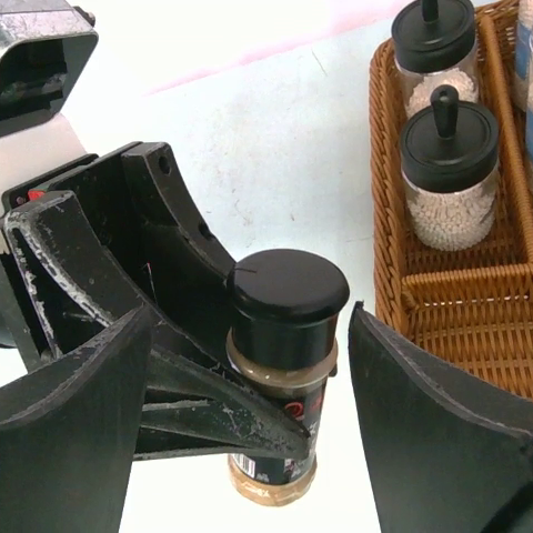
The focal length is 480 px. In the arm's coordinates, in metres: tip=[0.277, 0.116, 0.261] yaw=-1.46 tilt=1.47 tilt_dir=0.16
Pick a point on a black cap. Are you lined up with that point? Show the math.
Black cap: at (434, 24)
Spot straight below the gripper: (249, 321)
Error right in the picture ≈ 0.097 m
Error up in the picture ≈ 0.284 m
Picture right, in the arm's axes = (cos(yaw), sin(yaw)) = (cos(-1.46), sin(-1.46)) = (0.111, -0.994)
Picture up, in the arm's axes = (-sin(yaw), cos(yaw)) = (0.994, 0.111)
Move = error right * picture right + error up * picture up = 0.097 * (0.111, -0.994) + 0.284 * (0.994, 0.111) = (0.293, -0.065) m
Target = tip + move = (0.277, 0.116) + (0.293, -0.065) = (0.570, 0.051) m
Length of the move = sqrt(0.293^2 + (-0.065)^2) = 0.300 m
Lined up (within 0.02 m)? 0.300 >= 0.02, so no
